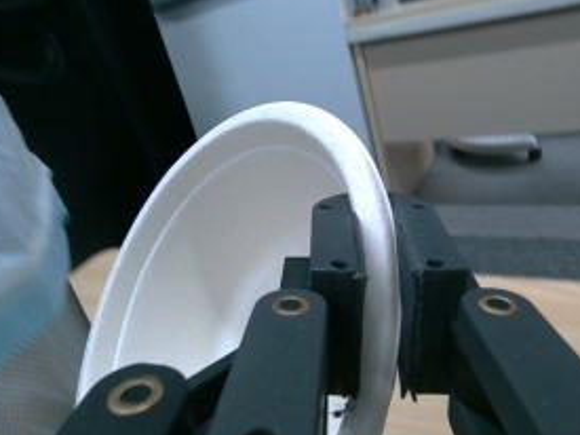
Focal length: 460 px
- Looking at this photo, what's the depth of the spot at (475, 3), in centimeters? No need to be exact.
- About 119 cm
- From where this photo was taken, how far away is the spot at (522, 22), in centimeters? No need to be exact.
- About 115 cm
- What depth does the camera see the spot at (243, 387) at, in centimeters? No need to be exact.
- About 6 cm
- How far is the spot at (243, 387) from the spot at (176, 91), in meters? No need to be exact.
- About 1.60 m
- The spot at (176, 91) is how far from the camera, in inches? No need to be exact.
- About 61 in
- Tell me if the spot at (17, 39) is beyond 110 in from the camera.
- No
